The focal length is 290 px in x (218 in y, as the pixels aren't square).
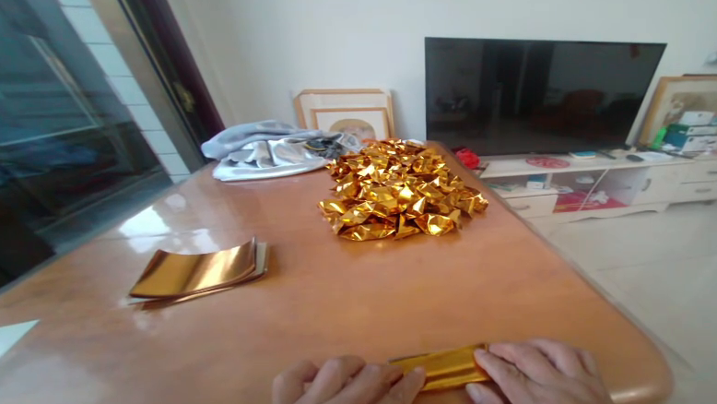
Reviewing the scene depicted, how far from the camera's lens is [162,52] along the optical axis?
1.273m

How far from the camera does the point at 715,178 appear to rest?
1426 millimetres

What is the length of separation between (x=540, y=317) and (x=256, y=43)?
1.887 metres

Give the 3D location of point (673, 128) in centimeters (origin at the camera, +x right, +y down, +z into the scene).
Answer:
(200.7, -63.6, 143.1)

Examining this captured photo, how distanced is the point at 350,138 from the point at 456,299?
1023 mm

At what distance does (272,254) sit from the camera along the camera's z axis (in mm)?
530

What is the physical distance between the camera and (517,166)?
4.835 feet

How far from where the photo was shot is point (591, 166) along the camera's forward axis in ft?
4.479

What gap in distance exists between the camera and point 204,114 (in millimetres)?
1446

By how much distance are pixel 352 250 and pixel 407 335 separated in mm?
227

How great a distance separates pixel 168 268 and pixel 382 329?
0.328 m

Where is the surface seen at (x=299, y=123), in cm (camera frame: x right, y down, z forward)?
(-28.7, -56.7, 170.5)

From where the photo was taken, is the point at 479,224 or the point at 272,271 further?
the point at 479,224

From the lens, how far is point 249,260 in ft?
1.595

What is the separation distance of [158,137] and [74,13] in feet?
1.885

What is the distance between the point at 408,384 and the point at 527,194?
1.543m

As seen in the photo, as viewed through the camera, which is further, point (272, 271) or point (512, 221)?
point (512, 221)

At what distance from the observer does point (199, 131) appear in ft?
4.857

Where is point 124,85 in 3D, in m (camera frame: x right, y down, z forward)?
(-0.887, -0.623, 1.444)

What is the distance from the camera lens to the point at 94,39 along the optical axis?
131.4cm
